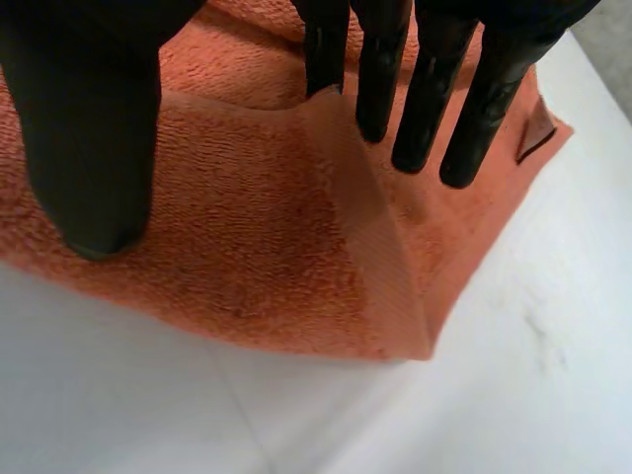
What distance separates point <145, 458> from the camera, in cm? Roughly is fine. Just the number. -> 10
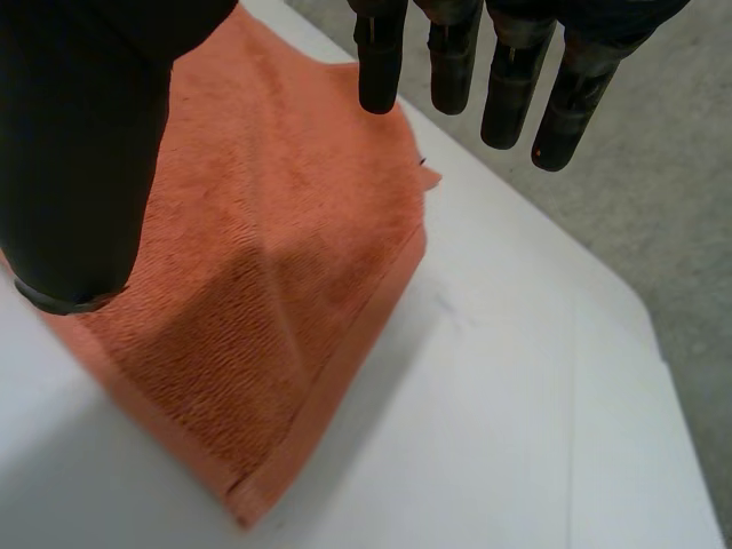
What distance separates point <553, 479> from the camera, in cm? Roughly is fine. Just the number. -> 24
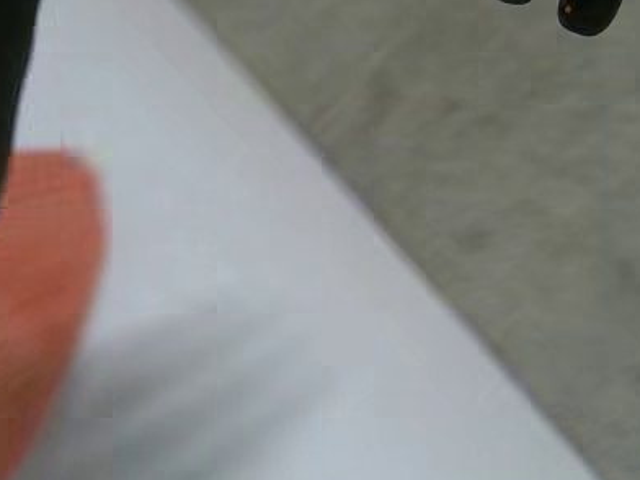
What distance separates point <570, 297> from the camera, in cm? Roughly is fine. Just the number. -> 63
